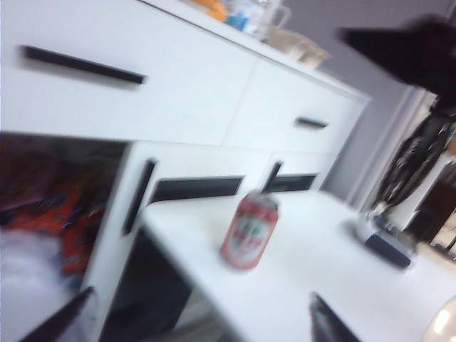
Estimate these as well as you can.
Between the drawer handle @ 32,53 and the can @ 252,226, the nearer to the camera turns out to be the drawer handle.
From one end to the other, the can @ 252,226 is roughly 122 millimeters.
The width across the can @ 252,226 works out to 61 millimeters.
